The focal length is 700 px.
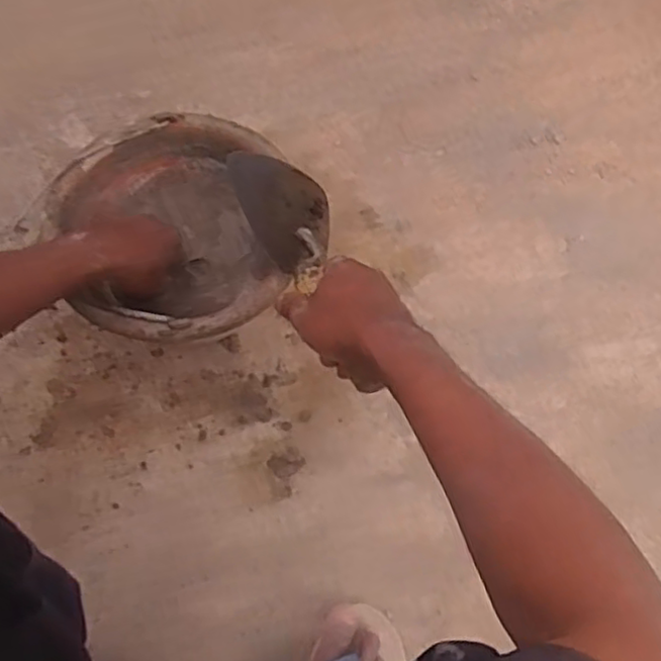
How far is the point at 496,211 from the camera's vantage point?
91.4cm

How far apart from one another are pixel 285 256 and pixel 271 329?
175mm

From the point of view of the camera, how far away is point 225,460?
773mm

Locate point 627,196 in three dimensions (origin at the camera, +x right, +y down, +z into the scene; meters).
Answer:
(0.394, -0.178, 0.930)

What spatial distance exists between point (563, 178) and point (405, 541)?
0.525 metres

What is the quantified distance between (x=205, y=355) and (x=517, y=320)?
37.9 cm

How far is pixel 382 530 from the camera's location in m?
0.747

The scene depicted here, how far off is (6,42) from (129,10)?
0.182 metres

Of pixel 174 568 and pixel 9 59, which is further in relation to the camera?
pixel 9 59

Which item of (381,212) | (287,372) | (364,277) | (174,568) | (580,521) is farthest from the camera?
(381,212)

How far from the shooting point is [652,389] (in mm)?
826

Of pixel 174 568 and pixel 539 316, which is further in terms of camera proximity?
pixel 539 316

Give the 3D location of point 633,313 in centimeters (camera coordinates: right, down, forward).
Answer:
(37.5, -2.1, 86.8)

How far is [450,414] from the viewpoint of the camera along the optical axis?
1.320ft

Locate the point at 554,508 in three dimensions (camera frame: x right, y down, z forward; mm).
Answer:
(108, 86, 337)

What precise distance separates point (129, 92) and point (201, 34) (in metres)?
0.140

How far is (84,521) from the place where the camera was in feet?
2.429

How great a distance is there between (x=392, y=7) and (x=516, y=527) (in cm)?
92.4

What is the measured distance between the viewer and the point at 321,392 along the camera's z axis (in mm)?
807

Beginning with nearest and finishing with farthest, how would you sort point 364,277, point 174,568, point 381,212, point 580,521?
point 580,521 < point 364,277 < point 174,568 < point 381,212

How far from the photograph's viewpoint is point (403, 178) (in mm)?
931

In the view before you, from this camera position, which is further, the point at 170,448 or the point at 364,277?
the point at 170,448

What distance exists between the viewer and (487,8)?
3.436ft
